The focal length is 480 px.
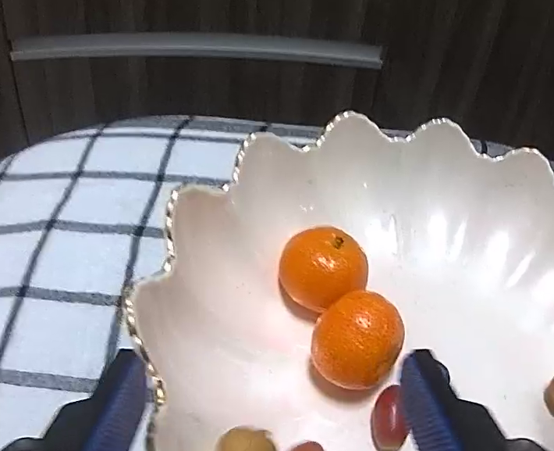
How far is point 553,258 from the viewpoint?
261 mm

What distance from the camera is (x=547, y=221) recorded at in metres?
0.266

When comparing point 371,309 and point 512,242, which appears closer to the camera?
point 371,309

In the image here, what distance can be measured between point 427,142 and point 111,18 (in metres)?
0.541

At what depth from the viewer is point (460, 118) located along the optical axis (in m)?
0.768

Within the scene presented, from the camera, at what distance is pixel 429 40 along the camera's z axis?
2.197 feet

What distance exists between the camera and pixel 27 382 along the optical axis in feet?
0.665

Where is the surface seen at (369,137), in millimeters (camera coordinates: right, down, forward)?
(56, -53, 282)

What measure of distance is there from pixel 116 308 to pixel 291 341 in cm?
9.4

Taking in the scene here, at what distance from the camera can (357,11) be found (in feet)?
2.101

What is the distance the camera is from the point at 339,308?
0.203m

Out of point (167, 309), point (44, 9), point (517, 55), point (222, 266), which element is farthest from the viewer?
point (517, 55)

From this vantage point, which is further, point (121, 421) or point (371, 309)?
point (371, 309)

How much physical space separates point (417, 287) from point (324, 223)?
0.066 m

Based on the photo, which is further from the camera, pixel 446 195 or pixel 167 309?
pixel 446 195

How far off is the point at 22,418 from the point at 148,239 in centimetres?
13.0

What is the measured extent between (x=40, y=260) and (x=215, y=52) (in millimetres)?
497

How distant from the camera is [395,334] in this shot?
0.658 feet

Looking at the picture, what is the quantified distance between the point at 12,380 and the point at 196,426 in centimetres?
10.8

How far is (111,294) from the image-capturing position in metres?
0.249

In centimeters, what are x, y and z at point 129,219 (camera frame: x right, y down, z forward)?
(-9.3, -0.4, 29.1)

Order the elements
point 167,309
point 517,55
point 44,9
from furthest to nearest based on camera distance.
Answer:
point 517,55
point 44,9
point 167,309

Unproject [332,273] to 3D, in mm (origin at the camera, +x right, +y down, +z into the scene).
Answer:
(27, 23, 229)
